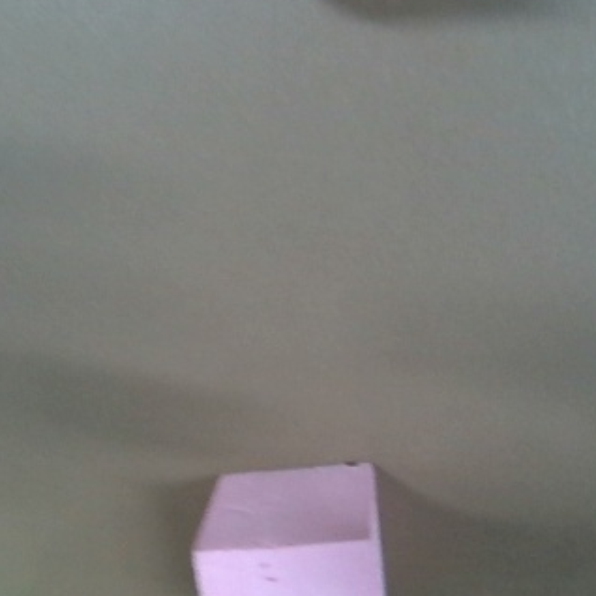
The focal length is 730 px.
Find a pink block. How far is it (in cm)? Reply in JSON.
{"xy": [285, 553], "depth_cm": 24.5}
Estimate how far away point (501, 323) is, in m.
0.27
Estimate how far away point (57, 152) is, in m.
0.27
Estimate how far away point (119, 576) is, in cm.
33.0
